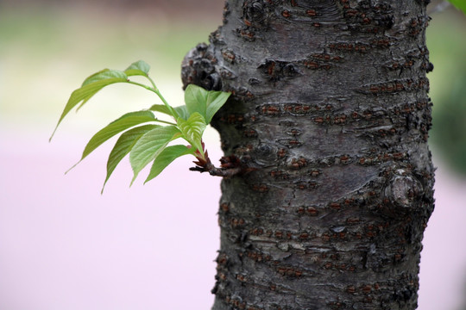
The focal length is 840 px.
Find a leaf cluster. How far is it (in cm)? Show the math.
Pixel: (147, 124)
Edges: (60, 115), (205, 126)
Size in the image = √((205 − 60)² + (126 − 115)²) = 145 px
Actual size ≈ 13.1 cm
Distance = focal length × actual size / size in the image = 840 × 13.1 / 145 = 75.9 cm
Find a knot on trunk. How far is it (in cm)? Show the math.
Pixel: (200, 69)
Edges: (192, 49), (210, 89)
Size in the image = √((210 − 192)² + (89 − 49)²) = 44 px
Actual size ≈ 4.5 cm
Distance = focal length × actual size / size in the image = 840 × 4.5 / 44 = 85.9 cm
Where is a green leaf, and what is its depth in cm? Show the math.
Pixel: (91, 89)
Edges: (50, 137), (116, 71)
Size in the image = √((116 − 50)² + (137 − 71)²) = 93 px
Actual size ≈ 8.5 cm
Distance = focal length × actual size / size in the image = 840 × 8.5 / 93 = 76.8 cm
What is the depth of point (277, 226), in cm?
80.3
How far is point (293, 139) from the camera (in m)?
0.787
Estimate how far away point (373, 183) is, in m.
0.778
